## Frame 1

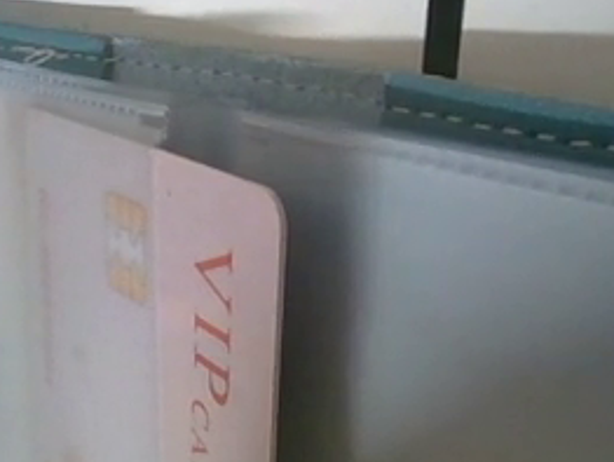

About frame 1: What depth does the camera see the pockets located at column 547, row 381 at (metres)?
Around 0.08 m.
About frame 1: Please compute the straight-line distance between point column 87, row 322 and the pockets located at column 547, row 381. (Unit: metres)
Around 0.06 m.
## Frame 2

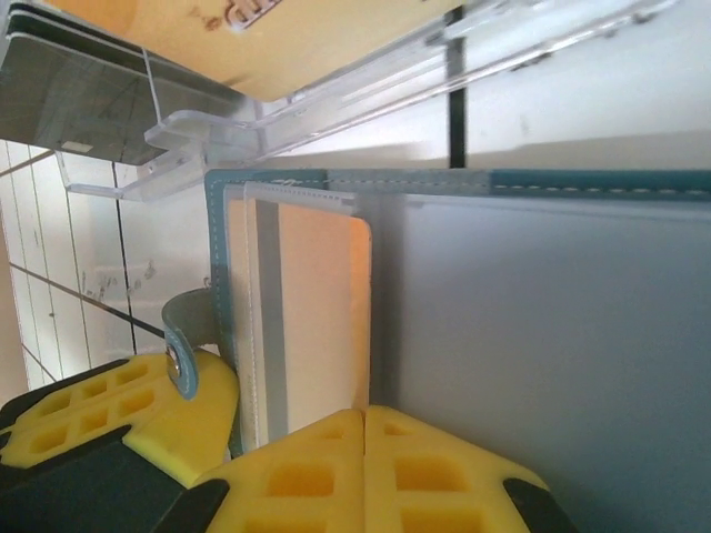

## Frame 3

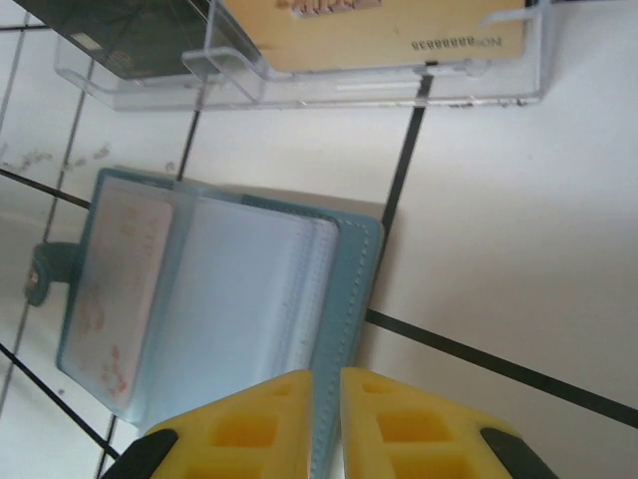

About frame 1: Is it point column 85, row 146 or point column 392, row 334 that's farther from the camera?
Point column 85, row 146.
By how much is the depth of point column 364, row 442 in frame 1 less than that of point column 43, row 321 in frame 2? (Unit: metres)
0.33 m.
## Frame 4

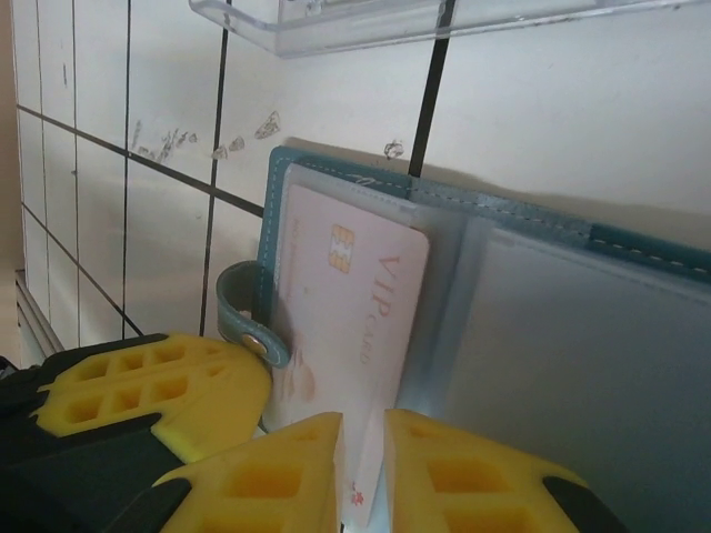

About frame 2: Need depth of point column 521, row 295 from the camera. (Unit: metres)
Around 0.08 m.
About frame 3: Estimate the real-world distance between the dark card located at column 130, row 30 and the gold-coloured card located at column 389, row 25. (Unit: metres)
Around 0.11 m.
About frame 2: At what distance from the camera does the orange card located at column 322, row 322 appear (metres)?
Around 0.10 m.
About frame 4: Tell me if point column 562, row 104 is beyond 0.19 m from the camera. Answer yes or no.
No.
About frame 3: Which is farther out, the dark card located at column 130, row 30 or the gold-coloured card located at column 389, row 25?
The dark card.
